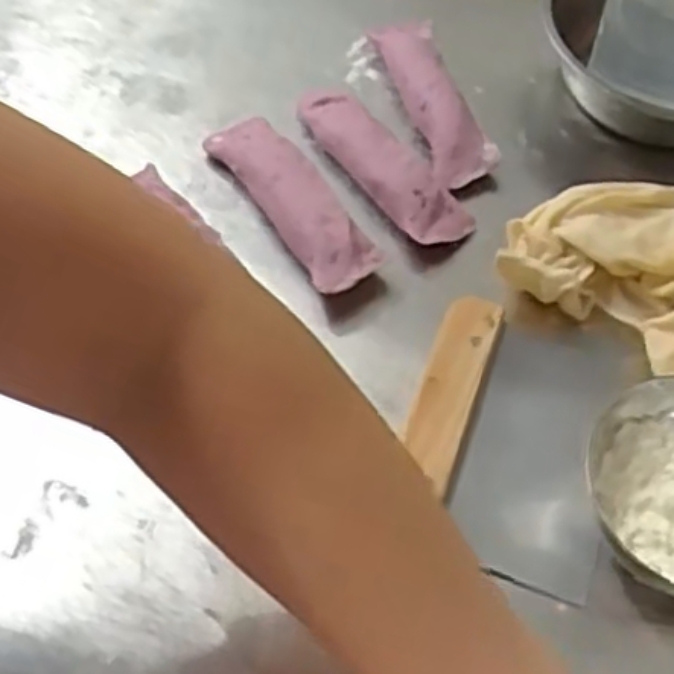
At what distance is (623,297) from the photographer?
0.553 meters

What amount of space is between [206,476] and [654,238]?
342mm

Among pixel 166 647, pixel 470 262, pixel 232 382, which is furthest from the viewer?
pixel 470 262

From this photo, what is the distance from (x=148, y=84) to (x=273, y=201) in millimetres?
149

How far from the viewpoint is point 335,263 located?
53.1cm

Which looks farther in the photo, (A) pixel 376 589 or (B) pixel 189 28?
(B) pixel 189 28

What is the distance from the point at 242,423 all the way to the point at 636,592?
0.924 feet

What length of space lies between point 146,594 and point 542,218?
0.303 meters

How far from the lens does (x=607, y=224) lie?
1.761 feet

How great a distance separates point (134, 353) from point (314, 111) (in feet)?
1.215

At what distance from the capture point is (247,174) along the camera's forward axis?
22.82 inches

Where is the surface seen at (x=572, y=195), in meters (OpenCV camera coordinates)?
(0.144, -0.087, 0.547)

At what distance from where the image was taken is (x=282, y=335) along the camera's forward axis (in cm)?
29.8

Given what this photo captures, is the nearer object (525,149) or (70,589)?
(70,589)

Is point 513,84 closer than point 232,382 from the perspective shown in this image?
No

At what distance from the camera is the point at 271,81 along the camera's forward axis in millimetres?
651

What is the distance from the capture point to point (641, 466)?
46.4 centimetres

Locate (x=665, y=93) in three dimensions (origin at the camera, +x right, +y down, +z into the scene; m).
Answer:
(0.236, -0.175, 0.633)

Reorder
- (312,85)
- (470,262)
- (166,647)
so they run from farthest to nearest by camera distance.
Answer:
(312,85)
(470,262)
(166,647)

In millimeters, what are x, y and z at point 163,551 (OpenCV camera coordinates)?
(-84, 104, 468)

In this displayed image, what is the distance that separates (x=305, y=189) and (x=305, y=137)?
75 millimetres

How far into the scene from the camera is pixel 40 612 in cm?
44.7

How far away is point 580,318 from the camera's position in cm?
54.0
